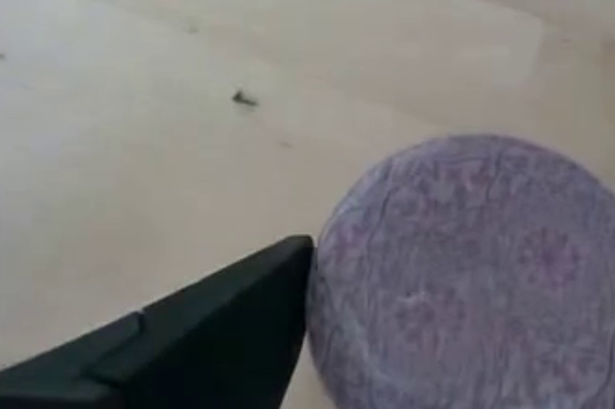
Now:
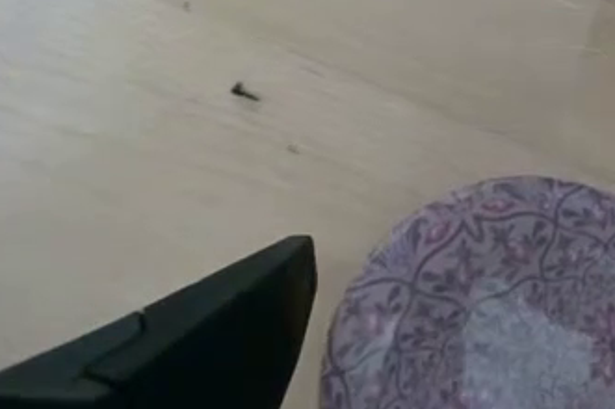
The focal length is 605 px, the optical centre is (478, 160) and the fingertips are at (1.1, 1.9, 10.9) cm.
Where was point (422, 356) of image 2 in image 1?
[389, 263]
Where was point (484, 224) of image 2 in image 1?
[439, 166]
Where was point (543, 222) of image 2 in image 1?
[488, 164]
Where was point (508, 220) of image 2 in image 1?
[459, 163]
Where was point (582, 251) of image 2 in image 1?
[520, 187]
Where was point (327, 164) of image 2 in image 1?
[315, 156]
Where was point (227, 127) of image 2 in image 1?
[228, 127]
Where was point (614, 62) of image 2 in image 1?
[562, 71]
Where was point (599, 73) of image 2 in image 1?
[549, 80]
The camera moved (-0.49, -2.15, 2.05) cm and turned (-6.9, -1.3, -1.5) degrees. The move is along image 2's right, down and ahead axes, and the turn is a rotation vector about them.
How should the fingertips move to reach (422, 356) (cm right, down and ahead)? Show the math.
Same point in image 1: (389, 263)
Lens distortion: small
With the camera's turn undone = (389, 263) rotated by (6.9, 1.3, 1.5) degrees = (402, 187)
Shift in y = 187 - 356 = -169 px
Pixels from centre = 187 - 160 = 27 px
Depth = (focal length * move down - pixels from centre * move ahead) / shift = (605 * (-2.15) - 27 * 2.05) / (-169) = (-1300.75 - 55.35) / (-169) = -1356.1 / (-169) = 8.0 cm
Right of the camera = (x - centre x) * depth / focal length = (422 - 478) * 8.0 / 605 = -0.7 cm
Down from the camera = (y - centre y) * depth / focal length = (356 - 160) * 8.0 / 605 = 2.6 cm
Offset = (right, down, depth) - fingertips = (-0.7, 2.6, 8.0) - (1.1, 1.9, 10.9) = (-1.8, 0.7, -2.9) cm
Would closing now pinch that exact spot? maybe
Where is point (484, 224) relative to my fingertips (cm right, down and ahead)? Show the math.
Same point in image 1: (439, 166)
Lens distortion: small
With the camera's turn undone = (439, 166) rotated by (6.9, 1.3, 1.5) degrees = (453, 92)
Shift in y = 92 - 224 = -132 px
Pixels from centre = 92 - 160 = -68 px
Depth = (focal length * move down - pixels from centre * move ahead) / shift = (605 * (-2.15) - (-68) * 2.05) / (-132) = (-1300.75 - (-139.4)) / (-132) = -1161.35 / (-132) = 8.8 cm
Right of the camera = (x - centre x) * depth / focal length = (484 - 478) * 8.8 / 605 = 0.1 cm
Down from the camera = (y - centre y) * depth / focal length = (224 - 160) * 8.8 / 605 = 0.9 cm
Offset = (right, down, depth) - fingertips = (0.1, 0.9, 8.8) - (1.1, 1.9, 10.9) = (-1.0, -1.0, -2.1) cm
Would closing now pinch that exact spot? maybe
